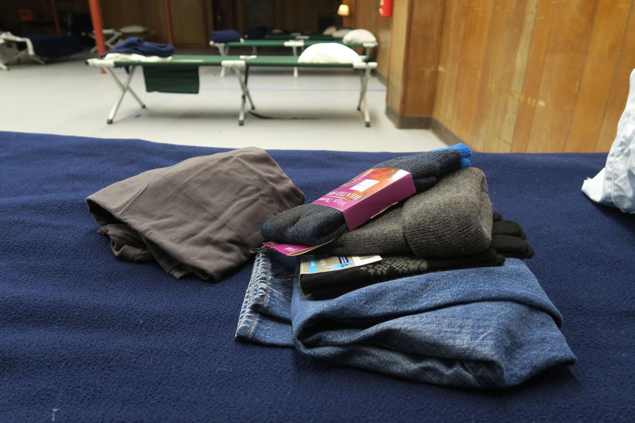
closest between point <391, 289> and the green folding cot at <231, 65>:
Point <391, 289>.
closest between the white pillow at <329, 54> and point <430, 235>:
Point <430, 235>.
camera range to point <453, 242>:
1058 millimeters.
